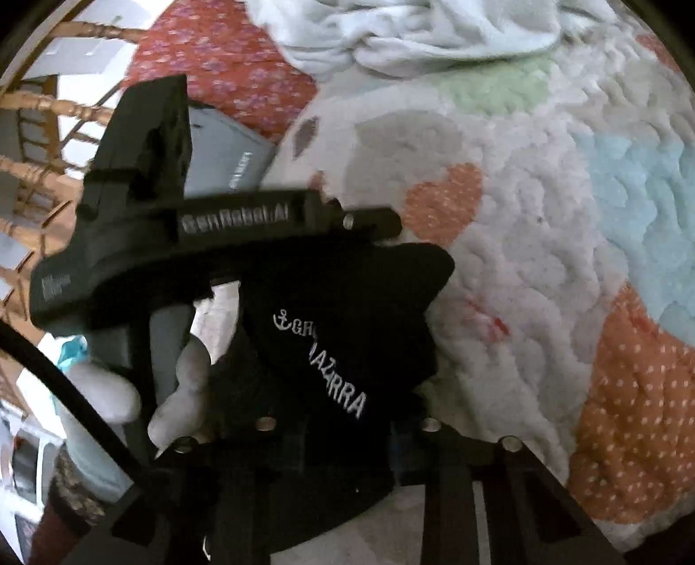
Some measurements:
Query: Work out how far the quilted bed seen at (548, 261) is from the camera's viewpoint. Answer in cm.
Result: ~7.5 centimetres
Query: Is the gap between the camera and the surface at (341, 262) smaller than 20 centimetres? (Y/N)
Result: Y
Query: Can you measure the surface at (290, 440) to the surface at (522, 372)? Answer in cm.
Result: ~7.5 centimetres
